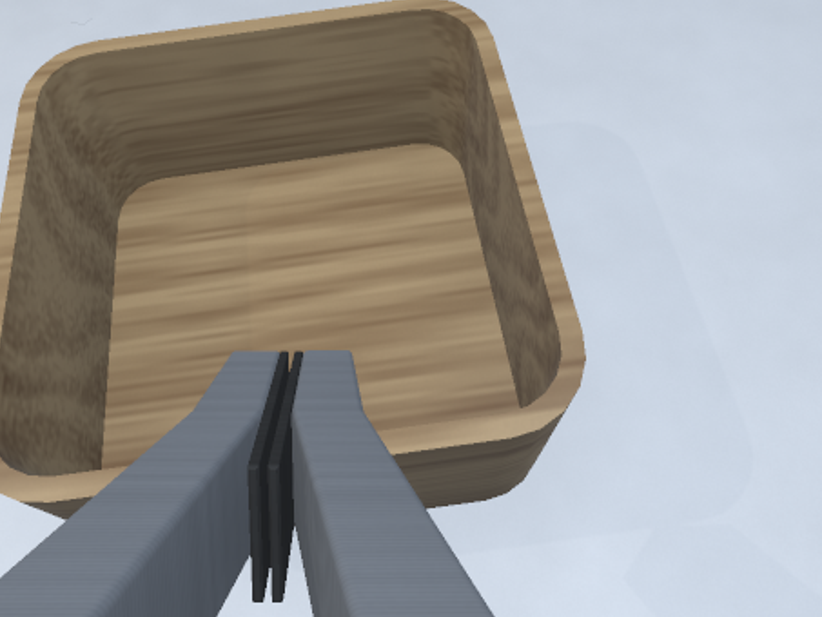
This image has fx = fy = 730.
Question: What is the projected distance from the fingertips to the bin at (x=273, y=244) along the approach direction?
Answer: Approx. 0.155 m.

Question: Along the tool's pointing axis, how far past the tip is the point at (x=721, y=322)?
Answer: 0.125 m along the approach axis.

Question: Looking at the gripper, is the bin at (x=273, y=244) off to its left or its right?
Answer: Left, that's it.

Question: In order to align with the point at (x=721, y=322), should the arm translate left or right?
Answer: Right, as far as I can tell.

